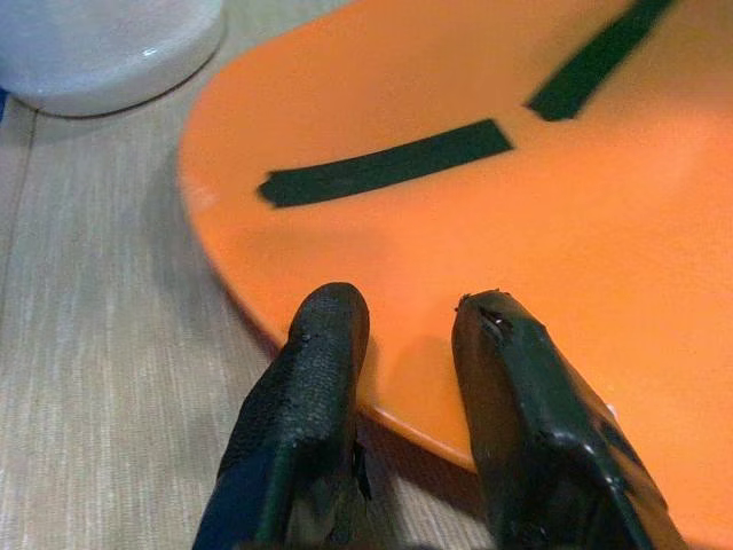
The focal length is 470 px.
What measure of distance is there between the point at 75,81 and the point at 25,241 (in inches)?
2.75

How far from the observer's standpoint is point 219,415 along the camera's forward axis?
4.91 inches

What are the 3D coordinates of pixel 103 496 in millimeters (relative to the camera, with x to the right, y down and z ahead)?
(-68, 57, 118)

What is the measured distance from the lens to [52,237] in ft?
0.58

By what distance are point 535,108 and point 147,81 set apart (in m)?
0.17

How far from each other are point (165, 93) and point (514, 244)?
0.18 meters

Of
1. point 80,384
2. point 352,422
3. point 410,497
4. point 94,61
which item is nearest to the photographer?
point 352,422

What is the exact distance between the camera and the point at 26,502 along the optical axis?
0.396 feet

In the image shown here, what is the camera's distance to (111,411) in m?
0.13

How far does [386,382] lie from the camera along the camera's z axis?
3.96 inches

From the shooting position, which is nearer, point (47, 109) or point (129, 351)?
point (129, 351)

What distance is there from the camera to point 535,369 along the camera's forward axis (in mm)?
68

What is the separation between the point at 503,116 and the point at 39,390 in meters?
0.17

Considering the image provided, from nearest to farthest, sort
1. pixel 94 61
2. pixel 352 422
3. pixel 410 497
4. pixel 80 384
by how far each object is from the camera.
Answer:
pixel 352 422 → pixel 410 497 → pixel 80 384 → pixel 94 61

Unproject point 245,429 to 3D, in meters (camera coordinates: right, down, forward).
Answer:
(-0.017, 0.021, 0.063)

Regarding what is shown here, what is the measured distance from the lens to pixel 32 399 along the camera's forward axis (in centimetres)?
13.8

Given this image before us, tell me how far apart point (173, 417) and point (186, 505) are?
24mm

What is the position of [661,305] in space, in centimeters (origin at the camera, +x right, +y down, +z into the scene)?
(7.0, 0.7, 11.1)

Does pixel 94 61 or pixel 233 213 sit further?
pixel 94 61

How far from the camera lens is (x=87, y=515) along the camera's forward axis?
0.12 m

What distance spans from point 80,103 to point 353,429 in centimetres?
20.5

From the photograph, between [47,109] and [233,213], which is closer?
[233,213]

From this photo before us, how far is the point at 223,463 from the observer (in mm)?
60
